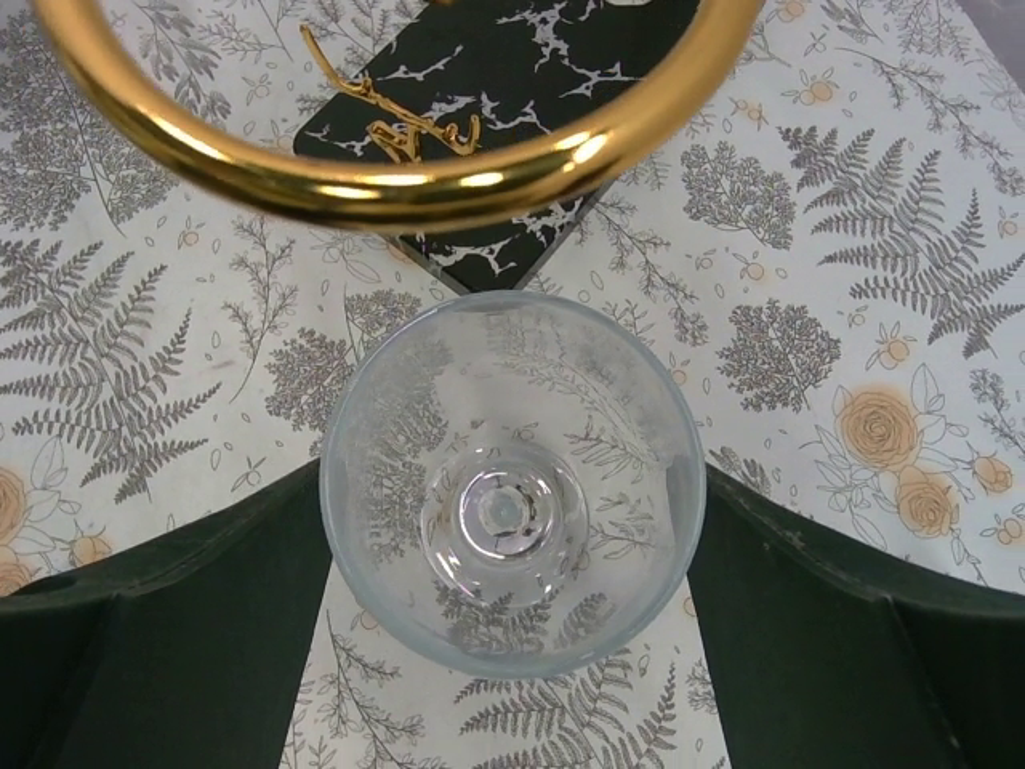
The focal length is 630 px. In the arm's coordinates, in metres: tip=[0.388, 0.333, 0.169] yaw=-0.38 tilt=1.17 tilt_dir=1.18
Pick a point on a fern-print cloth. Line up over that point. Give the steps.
Fern-print cloth: pixel (812, 255)
Going straight down, the gripper lands at: (507, 472)
Error right in the picture ≈ 0.162 m
Error up in the picture ≈ 0.139 m
Picture right, in the arm's axes = (cos(yaw), sin(yaw)) = (cos(-0.38), sin(-0.38)) = (0.929, -0.371)
Picture up, in the arm's axes = (-sin(yaw), cos(yaw)) = (0.371, 0.929)
Move = error right × picture right + error up × picture up = 0.162 × (0.929, -0.371) + 0.139 × (0.371, 0.929) = (0.202, 0.069) m
New position = tip + move = (0.388, 0.333) + (0.202, 0.069) = (0.590, 0.402) m
Distance to move = √(0.202² + 0.069²) = 0.213 m
Lined up before moving (within 0.02 m)? 0.213 ≥ 0.02, so no
